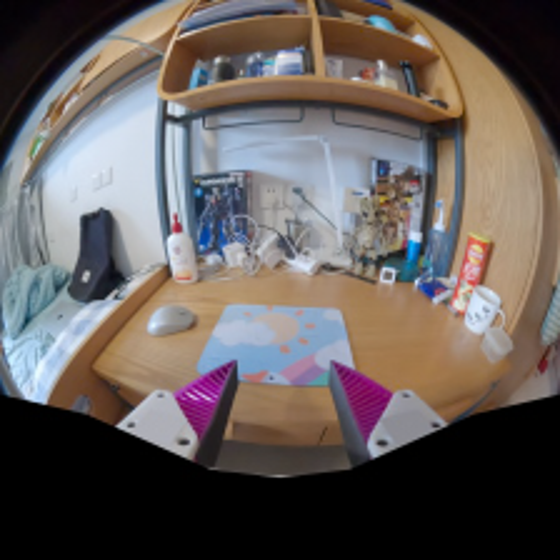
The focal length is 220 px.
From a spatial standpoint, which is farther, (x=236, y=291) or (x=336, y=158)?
(x=336, y=158)

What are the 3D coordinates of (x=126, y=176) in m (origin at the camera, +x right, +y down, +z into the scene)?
(-0.696, -0.464, 0.712)

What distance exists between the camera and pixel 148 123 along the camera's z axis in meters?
0.610

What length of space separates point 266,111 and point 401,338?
0.784m

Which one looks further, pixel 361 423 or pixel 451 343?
pixel 451 343

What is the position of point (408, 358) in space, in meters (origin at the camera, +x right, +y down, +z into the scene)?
(0.233, 0.144, 0.328)

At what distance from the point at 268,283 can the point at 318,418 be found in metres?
0.401

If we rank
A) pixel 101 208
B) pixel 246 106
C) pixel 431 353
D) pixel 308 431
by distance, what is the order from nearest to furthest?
pixel 308 431
pixel 431 353
pixel 246 106
pixel 101 208

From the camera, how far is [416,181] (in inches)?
22.57

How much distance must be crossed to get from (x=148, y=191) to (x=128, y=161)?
207mm

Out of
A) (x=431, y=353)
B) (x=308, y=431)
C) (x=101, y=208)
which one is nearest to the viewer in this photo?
(x=308, y=431)

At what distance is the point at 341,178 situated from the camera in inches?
26.55

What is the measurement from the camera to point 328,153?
1.899 feet

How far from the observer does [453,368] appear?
0.919ft

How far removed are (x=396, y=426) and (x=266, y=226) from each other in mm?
751

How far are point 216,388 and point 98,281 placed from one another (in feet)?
3.276

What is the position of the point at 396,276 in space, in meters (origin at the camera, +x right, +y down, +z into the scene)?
(0.347, -0.009, 0.593)

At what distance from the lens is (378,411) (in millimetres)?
82

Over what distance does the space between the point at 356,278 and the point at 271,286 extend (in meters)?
0.251

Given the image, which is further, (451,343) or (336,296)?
(336,296)

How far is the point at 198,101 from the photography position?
40.7cm

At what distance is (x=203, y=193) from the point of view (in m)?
0.658

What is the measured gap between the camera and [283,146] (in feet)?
2.114
